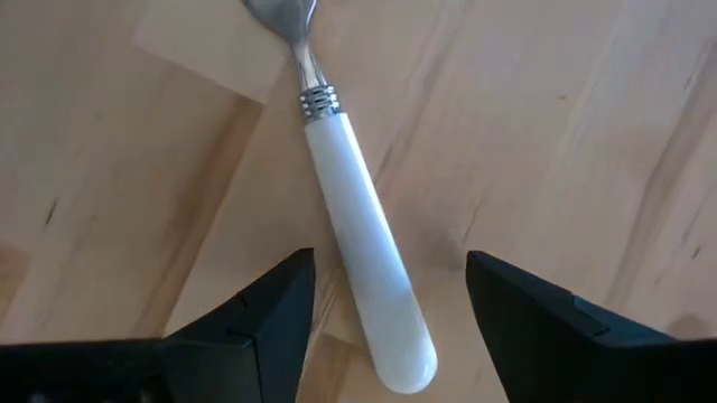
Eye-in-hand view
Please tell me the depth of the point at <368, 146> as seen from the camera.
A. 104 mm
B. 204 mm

A. 104 mm

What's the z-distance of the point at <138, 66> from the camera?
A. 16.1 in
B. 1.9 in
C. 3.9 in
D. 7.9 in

C. 3.9 in

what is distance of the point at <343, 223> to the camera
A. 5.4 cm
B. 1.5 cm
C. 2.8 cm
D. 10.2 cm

D. 10.2 cm

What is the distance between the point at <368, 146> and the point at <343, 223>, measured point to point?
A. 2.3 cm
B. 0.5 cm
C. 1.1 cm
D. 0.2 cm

A. 2.3 cm

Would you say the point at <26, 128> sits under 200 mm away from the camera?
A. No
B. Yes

B. Yes

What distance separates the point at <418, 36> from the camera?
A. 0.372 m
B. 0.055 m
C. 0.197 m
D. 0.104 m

D. 0.104 m

